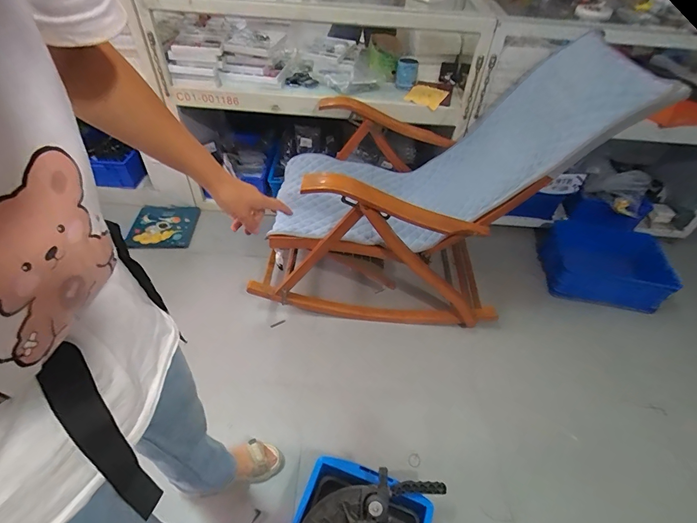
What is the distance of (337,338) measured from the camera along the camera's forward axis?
136.0 centimetres

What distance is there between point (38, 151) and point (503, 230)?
6.205ft

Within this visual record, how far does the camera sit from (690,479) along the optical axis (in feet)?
4.253

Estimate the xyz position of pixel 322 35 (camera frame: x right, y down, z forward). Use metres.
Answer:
(-0.114, -0.996, 1.659)

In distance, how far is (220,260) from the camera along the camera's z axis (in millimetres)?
1611

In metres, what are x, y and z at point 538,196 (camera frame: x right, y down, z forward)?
(0.904, -0.309, 1.777)

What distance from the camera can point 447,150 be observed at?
147.7 cm

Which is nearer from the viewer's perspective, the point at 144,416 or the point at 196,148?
the point at 144,416

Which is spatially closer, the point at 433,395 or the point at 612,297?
the point at 433,395

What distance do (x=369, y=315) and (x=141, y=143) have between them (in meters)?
1.087

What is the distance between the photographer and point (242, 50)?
1401 mm

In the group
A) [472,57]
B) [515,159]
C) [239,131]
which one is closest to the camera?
[515,159]

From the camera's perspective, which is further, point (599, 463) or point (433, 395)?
point (599, 463)

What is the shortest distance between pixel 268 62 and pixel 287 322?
0.986m

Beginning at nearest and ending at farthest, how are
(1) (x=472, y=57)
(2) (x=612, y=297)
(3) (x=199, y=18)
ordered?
(1) (x=472, y=57) → (2) (x=612, y=297) → (3) (x=199, y=18)

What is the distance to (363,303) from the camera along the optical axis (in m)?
1.566

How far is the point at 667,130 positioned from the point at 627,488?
1.320 meters

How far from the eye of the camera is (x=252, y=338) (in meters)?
1.368

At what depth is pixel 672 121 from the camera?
1.310 metres

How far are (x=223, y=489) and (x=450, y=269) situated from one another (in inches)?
43.59

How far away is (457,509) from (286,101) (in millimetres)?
1468

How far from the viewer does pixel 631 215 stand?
64.73 inches

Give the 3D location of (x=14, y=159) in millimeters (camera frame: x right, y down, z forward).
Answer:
(-163, -49, 182)
